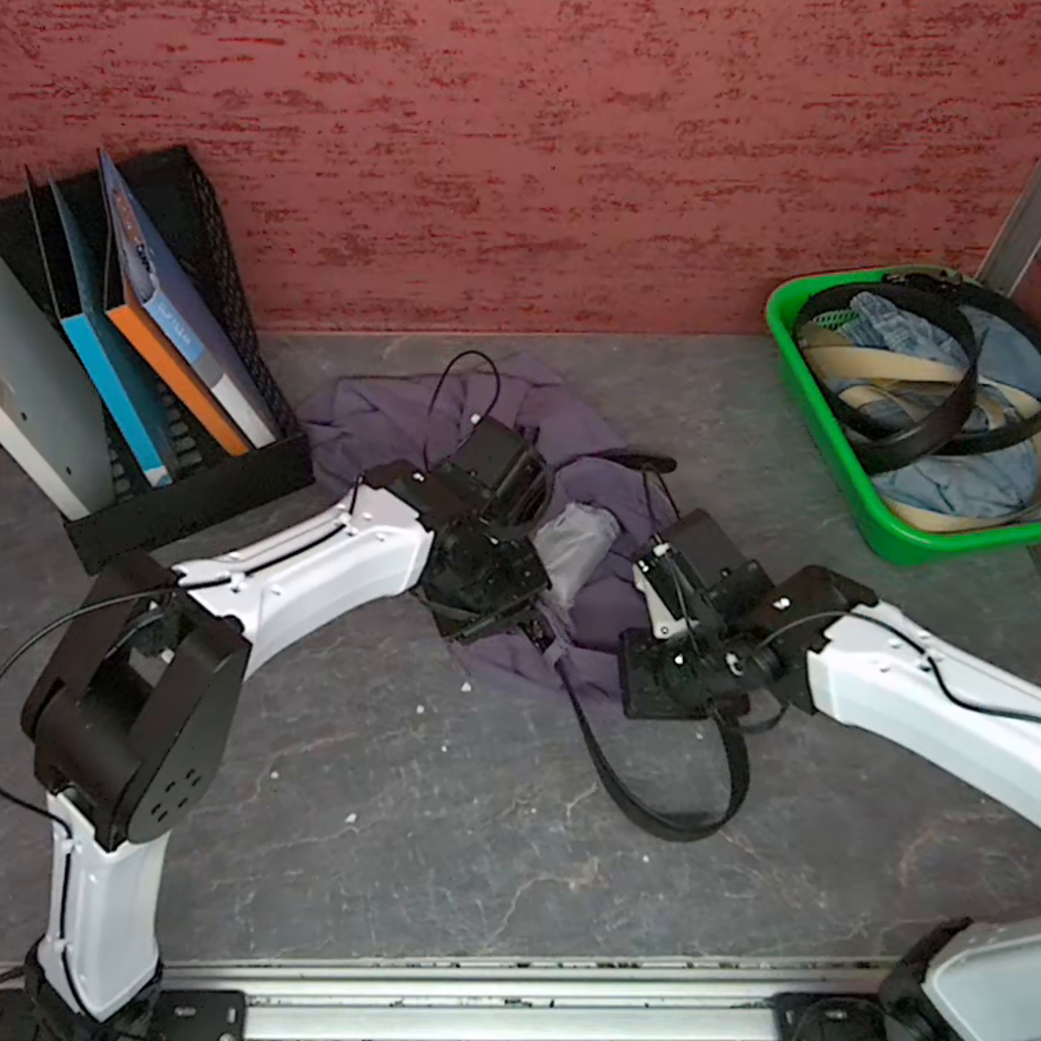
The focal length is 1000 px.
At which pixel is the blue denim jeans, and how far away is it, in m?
(961, 411), 0.988 m
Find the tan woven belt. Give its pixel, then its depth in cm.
(818, 343), 114.7 cm
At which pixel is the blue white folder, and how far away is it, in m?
(154, 270), 0.851 m
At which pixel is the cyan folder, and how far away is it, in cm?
(113, 361), 86.4 cm
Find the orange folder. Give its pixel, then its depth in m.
(159, 362), 0.896 m
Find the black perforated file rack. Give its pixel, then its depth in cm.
(134, 259), 88.0 cm
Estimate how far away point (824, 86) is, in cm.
100.1
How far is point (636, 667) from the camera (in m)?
0.768
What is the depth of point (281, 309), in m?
1.226
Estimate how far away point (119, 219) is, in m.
0.916
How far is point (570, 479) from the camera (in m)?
0.976
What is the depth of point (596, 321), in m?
1.254
